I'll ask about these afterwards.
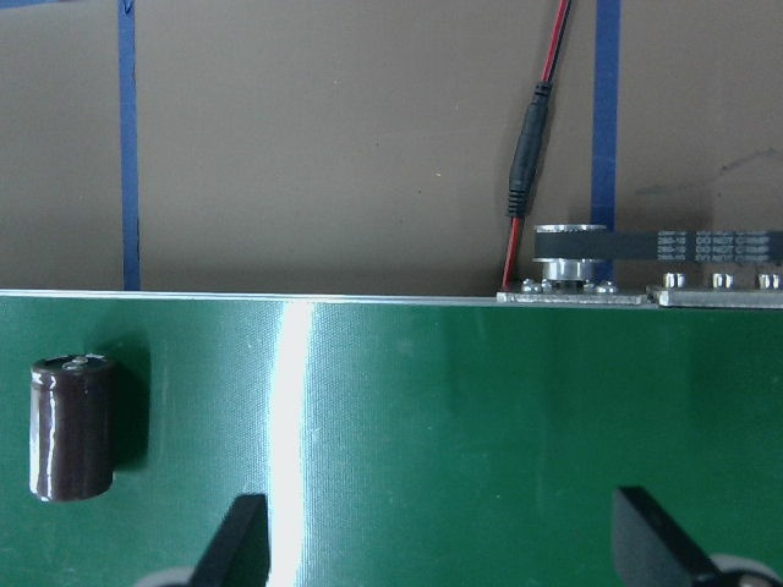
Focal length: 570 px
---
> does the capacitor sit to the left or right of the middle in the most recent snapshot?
left
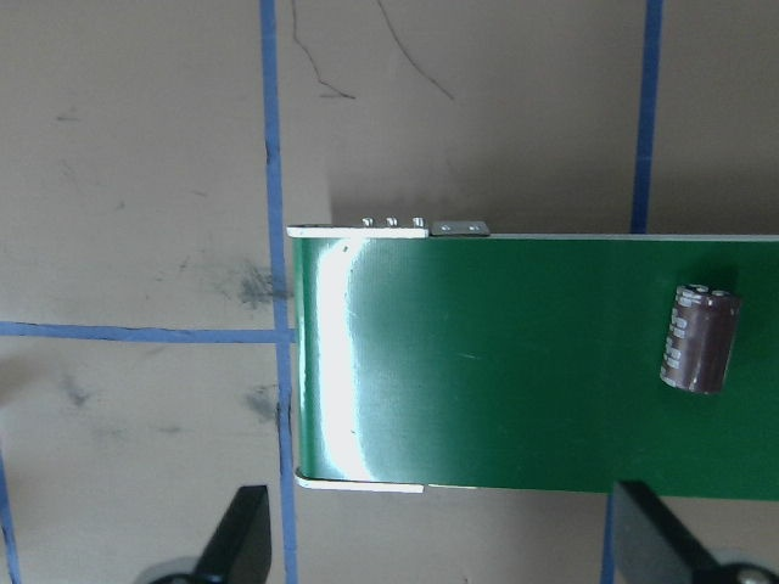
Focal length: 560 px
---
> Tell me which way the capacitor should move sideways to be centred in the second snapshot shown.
left
